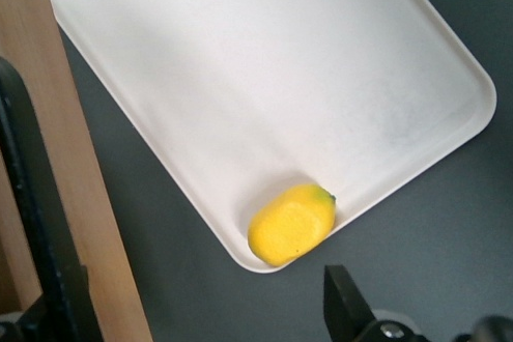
**How distant is the handle seen at (x=26, y=166) from the gripper fingertips?**
8.0 cm

